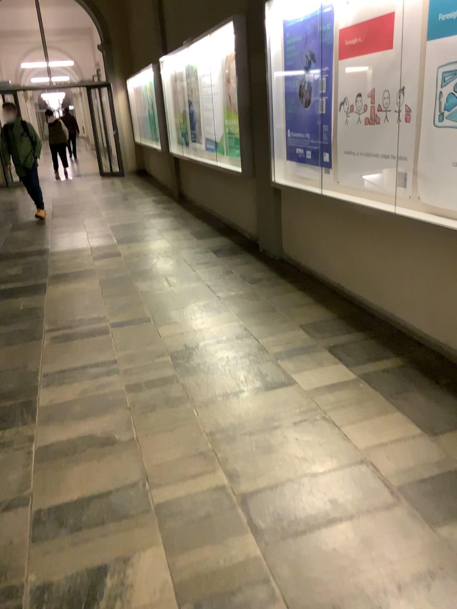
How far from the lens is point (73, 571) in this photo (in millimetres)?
1672

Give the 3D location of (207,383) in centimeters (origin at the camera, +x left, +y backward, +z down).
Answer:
(11, -278, 47)

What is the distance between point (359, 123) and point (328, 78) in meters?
0.54

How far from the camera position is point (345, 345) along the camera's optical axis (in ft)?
10.3

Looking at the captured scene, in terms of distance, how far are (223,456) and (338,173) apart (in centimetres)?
224

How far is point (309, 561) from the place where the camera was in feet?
5.37

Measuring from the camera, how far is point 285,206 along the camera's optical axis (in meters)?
4.62

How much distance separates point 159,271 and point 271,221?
1.16m

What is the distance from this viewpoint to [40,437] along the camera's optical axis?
239cm

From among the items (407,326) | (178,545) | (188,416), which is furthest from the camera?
(407,326)

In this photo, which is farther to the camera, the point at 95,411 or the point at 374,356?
the point at 374,356

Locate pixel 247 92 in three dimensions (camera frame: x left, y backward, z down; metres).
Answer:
(-0.19, -4.73, -1.92)

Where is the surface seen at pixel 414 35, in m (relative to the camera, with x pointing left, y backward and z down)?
(-0.96, -2.61, -1.35)

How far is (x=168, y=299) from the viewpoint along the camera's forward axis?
13.2 ft

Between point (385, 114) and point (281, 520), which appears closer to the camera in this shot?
point (281, 520)

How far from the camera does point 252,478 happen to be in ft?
6.66

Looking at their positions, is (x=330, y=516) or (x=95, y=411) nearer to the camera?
(x=330, y=516)

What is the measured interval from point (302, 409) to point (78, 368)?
1.39 m

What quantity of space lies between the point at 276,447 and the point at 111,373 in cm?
118

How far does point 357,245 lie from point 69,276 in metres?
2.69

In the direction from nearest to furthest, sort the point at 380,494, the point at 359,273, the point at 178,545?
the point at 178,545
the point at 380,494
the point at 359,273

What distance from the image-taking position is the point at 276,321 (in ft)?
11.6

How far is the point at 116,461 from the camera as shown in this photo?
2.19 metres
